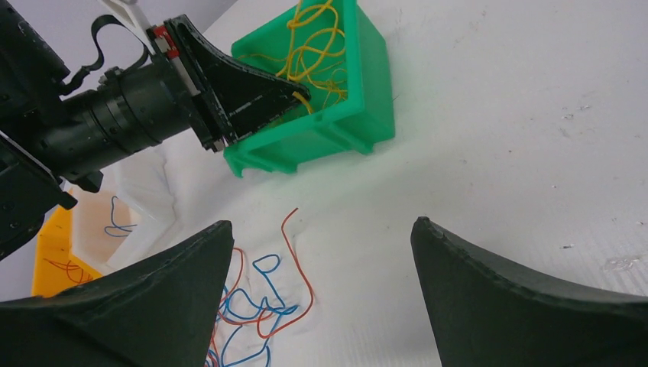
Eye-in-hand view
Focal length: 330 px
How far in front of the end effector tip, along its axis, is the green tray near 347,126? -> The green tray near 347,126: 122 millimeters.
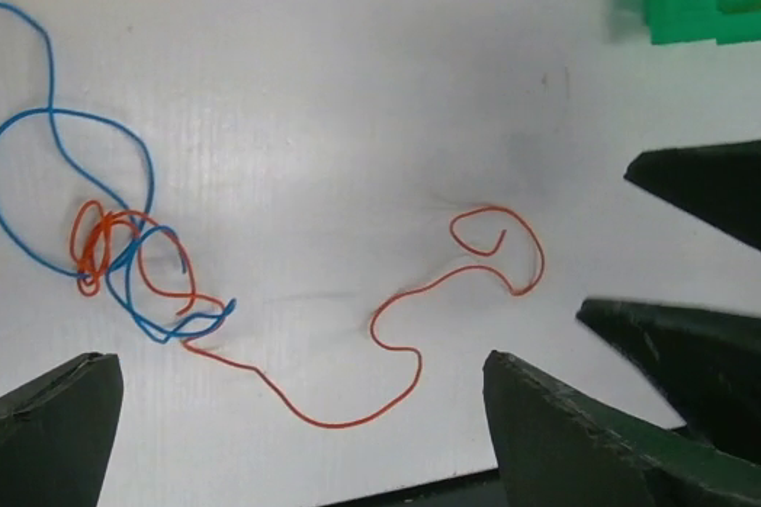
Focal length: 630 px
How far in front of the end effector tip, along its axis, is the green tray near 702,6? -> The green tray near 702,6: 231 millimeters.
